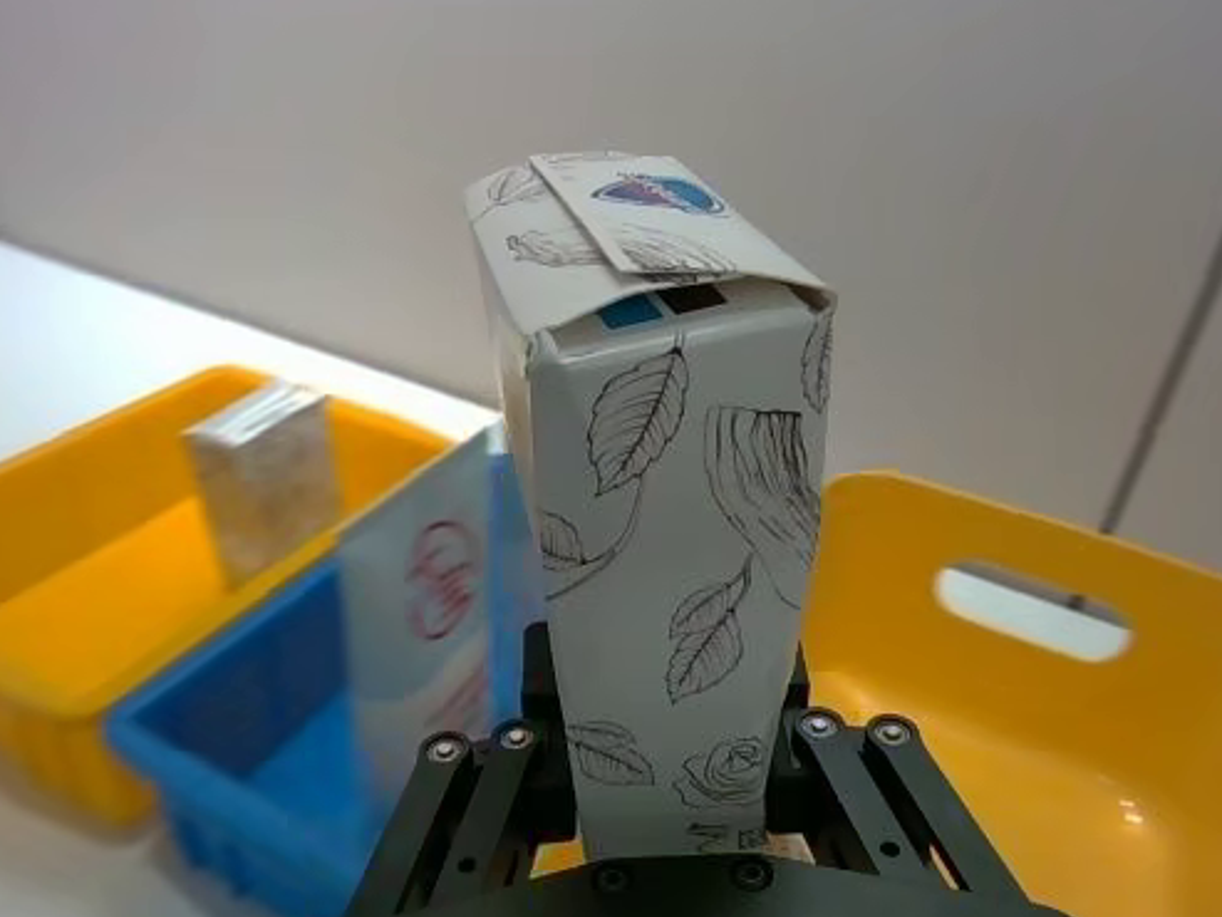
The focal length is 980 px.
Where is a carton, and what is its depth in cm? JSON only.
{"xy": [663, 335], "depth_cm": 10.1}
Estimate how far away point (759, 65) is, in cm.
46.4
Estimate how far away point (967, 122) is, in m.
0.43
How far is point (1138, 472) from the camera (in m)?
0.47
